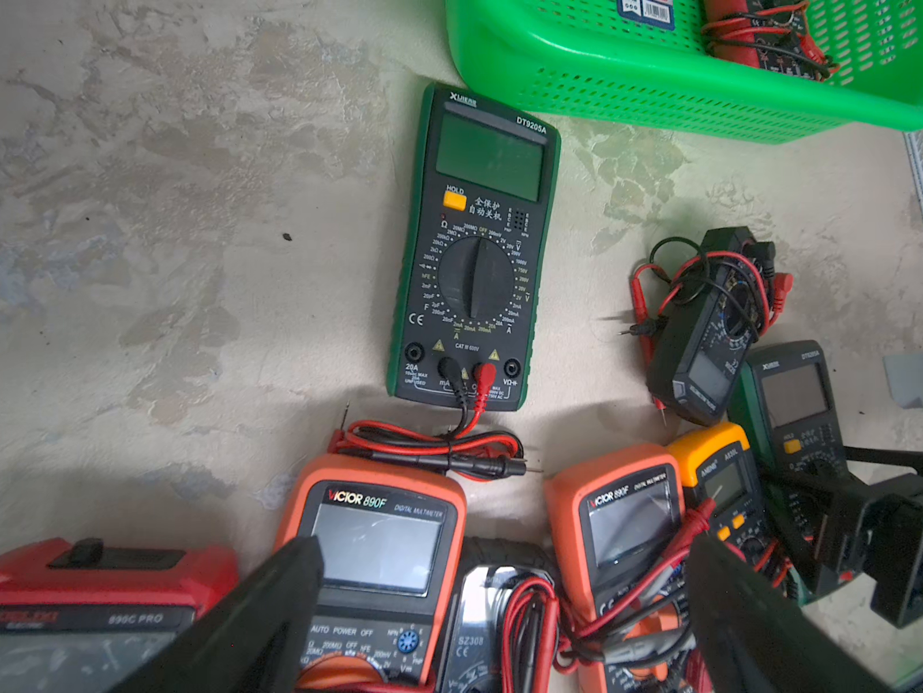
To drag a selection box from the center of the red meter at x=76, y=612 to the center of the green multimeter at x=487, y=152 in top-origin pixel coordinates, would the y displacement be negative or positive? -> negative
With scissors working down from the picture's top, which of the red meter or the green multimeter do they reach first? -> the green multimeter
Is the statement 'the red meter is to the left of the gripper, as the camera sees it' false or true? -> true
For an observer opposite the camera and looking at it, does the green multimeter appear to the right of the red meter? -> no
Pulled directly away from the camera, would the green multimeter lead the way ahead of the red meter? -> yes
